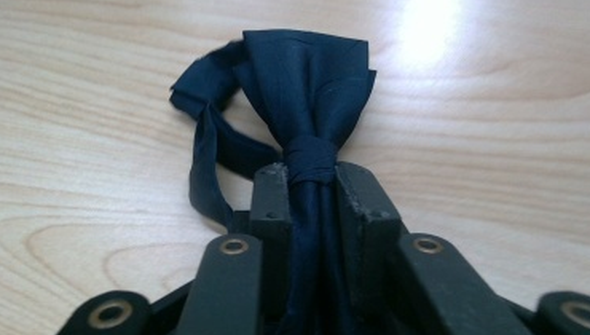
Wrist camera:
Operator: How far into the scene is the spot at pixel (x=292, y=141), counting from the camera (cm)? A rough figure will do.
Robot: About 11 centimetres from the camera.
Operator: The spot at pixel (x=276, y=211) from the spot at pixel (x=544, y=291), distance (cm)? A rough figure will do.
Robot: ~9 centimetres
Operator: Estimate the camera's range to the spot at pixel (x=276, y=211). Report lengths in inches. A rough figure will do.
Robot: 3 inches or so.
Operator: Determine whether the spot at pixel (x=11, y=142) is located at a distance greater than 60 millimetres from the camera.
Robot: Yes
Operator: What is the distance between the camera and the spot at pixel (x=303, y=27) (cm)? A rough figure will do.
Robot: I'd estimate 17 centimetres.
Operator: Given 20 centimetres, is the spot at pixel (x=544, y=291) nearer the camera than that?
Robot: Yes
